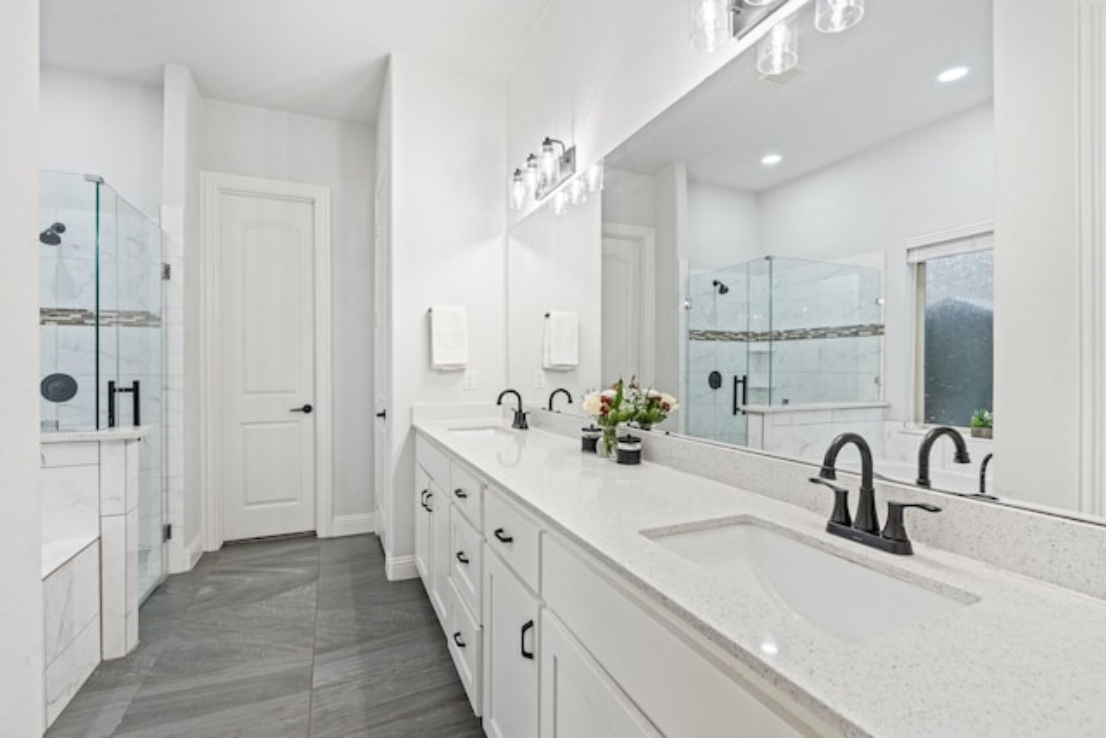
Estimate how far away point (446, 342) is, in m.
2.977
